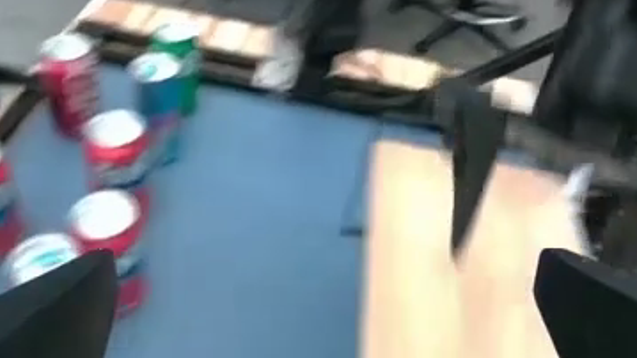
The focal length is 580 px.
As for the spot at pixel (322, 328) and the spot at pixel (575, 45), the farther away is the spot at pixel (322, 328).
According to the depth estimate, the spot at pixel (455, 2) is 289 centimeters from the camera.
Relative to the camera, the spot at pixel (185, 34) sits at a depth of 71 centimeters.
